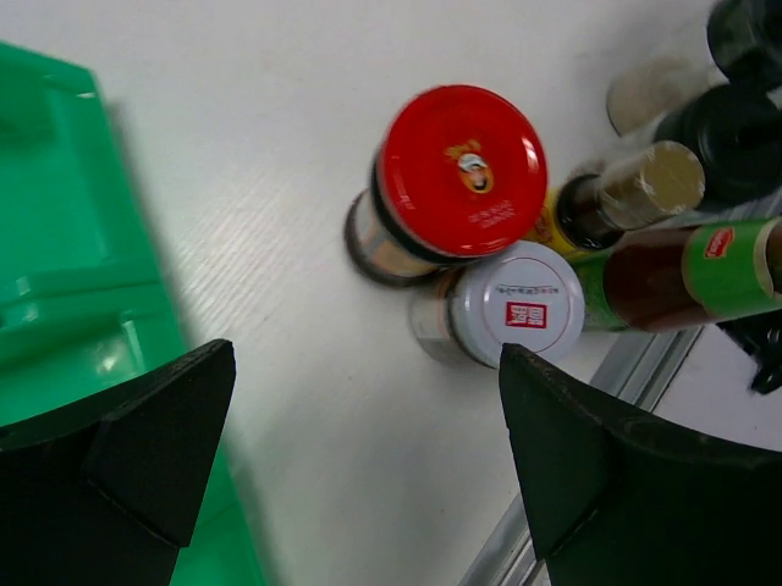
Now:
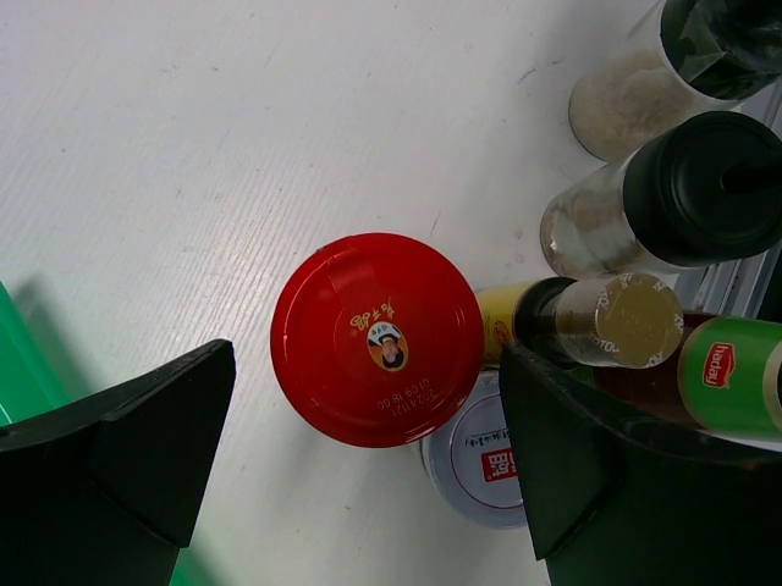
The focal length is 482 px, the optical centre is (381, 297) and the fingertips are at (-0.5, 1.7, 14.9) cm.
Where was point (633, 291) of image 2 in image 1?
[673, 154]
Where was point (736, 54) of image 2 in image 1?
[767, 49]
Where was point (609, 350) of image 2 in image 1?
[649, 193]
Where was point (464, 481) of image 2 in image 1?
[489, 319]
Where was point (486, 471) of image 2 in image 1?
[508, 317]
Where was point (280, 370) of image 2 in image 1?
[386, 176]
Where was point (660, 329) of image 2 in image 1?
[688, 187]
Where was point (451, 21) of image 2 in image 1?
out of view
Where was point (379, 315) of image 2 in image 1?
[469, 149]
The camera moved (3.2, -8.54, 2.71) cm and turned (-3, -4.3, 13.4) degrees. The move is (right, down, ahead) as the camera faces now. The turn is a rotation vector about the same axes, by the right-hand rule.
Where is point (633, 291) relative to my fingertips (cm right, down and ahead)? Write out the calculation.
Match in image 1: (673, 154)
Lens distortion: small
Without the rotation = (673, 154) rotated by (3, 4.3, -13.4) degrees = (684, 45)
Disparity in y = 45 - 291 = -246 px
Pixels from centre = 45 - 297 = -252 px
Depth = (focal length * move down - pixels from centre * move ahead) / disparity = (482 * (-8.54) - (-252) * 2.71) / (-246) = (-4116.28 - (-682.92)) / (-246) = -3433.36 / (-246) = 14.0 cm
Right of the camera = (x - centre x) * depth / focal length = (633 - 381) * 14.0 / 482 = 7.3 cm
Down from the camera = (y - centre y) * depth / focal length = (291 - 297) * 14.0 / 482 = -0.2 cm
From the fingertips = (right, down, depth) - fingertips = (7.3, -0.2, 14.0) - (-0.5, 1.7, 14.9) = (7.8, -1.9, -0.9) cm
Between the fingers? no
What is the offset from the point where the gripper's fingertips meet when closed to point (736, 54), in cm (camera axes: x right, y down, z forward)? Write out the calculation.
Match in image 1: (767, 49)
Lens distortion: small
Without the rotation = (767, 49) rotated by (3, 4.3, -13.4) degrees = (765, -97)
Disparity in y = -97 - 54 = -151 px
Pixels from centre = -97 - 297 = -394 px
Depth = (focal length * move down - pixels from centre * move ahead) / disparity = (482 * (-8.54) - (-394) * 2.71) / (-151) = (-4116.28 - (-1067.74)) / (-151) = -3048.54 / (-151) = 20.2 cm
Right of the camera ≈ 15.1 cm
Down from the camera ≈ -10.4 cm
From the fingertips = (right, down, depth) - fingertips = (15.1, -10.4, 20.2) - (-0.5, 1.7, 14.9) = (15.6, -12.1, 5.3) cm
Between the fingers? no
